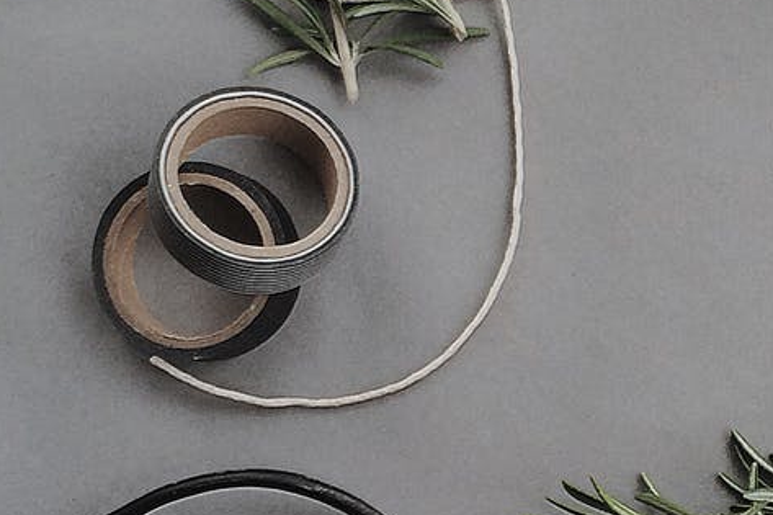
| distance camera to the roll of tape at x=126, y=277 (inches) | 24 |
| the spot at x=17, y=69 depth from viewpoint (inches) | 25 |
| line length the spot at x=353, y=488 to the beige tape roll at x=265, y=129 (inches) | 3 |
